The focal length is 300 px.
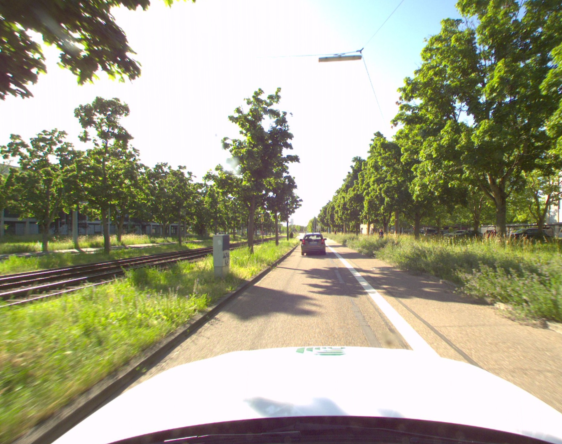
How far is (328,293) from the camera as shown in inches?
300

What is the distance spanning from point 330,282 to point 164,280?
489 cm

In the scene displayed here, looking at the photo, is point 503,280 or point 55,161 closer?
point 503,280

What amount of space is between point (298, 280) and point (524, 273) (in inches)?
242

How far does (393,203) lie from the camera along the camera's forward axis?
1123 inches

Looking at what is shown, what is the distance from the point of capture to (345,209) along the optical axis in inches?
1960

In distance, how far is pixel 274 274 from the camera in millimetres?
11275

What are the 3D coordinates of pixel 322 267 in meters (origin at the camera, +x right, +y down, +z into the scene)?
(1.89, 1.99, 13.21)

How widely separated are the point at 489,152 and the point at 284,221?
3028 centimetres

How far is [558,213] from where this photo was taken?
52.3 m

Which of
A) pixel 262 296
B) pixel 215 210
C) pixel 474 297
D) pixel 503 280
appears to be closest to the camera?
pixel 503 280

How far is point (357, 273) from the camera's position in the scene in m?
10.8

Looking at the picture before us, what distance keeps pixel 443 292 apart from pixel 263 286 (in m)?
4.86

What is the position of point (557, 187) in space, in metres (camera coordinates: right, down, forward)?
(24.90, -3.09, 24.71)

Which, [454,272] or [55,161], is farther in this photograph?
[55,161]

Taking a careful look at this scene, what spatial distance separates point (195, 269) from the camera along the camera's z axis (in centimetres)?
1287

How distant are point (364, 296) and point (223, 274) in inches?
184

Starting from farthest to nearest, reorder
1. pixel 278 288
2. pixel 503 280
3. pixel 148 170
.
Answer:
pixel 148 170 → pixel 278 288 → pixel 503 280

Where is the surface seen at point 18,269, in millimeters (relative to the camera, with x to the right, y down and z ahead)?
(-11498, 2126, 14955)

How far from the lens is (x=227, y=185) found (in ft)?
43.7

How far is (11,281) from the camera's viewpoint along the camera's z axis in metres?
13.0

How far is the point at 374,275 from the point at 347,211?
40521 millimetres

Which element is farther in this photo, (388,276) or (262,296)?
(388,276)
